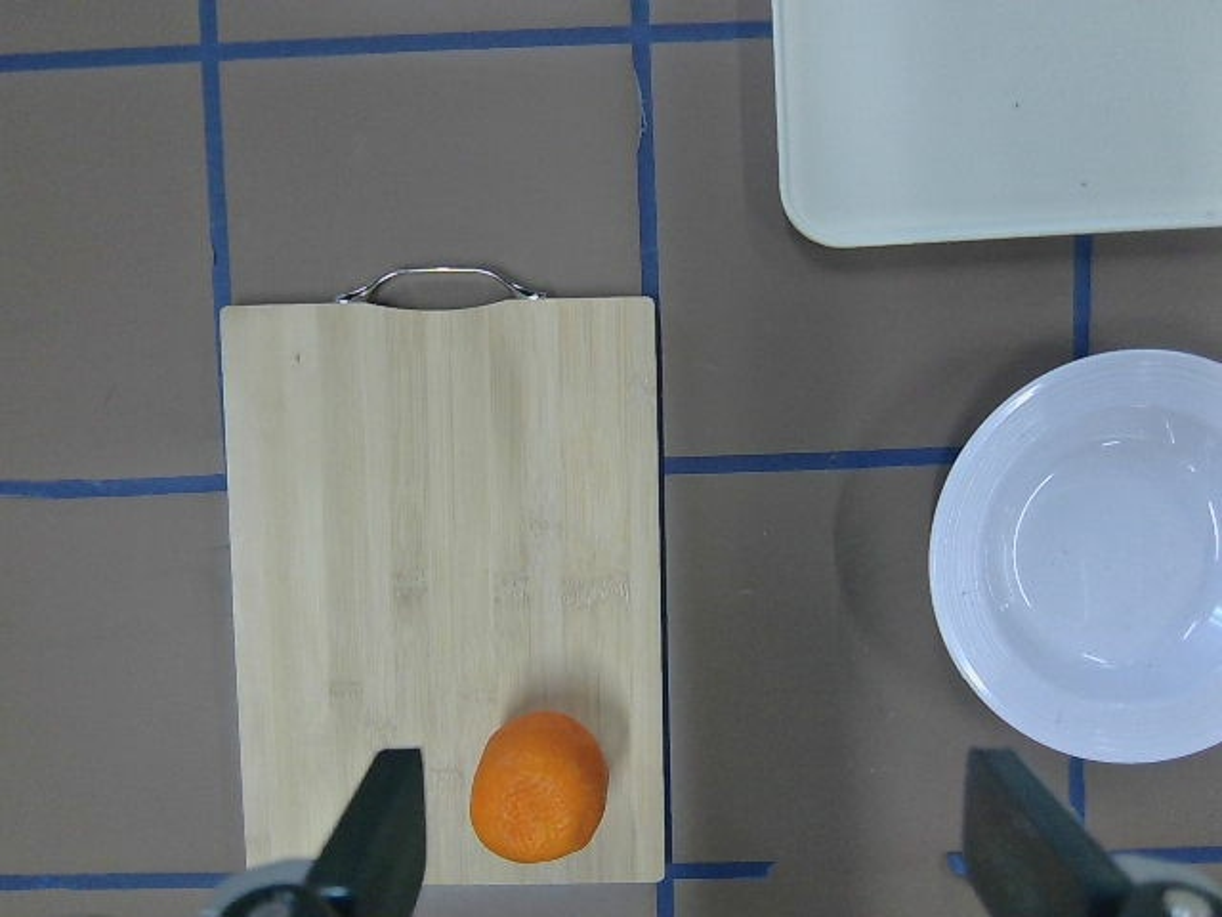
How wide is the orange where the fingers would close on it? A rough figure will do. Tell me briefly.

I'd estimate 3 in.

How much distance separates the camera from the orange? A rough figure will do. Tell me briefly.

Roughly 18 in.

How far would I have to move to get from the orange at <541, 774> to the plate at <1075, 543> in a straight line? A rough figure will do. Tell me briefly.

They're about 13 in apart.

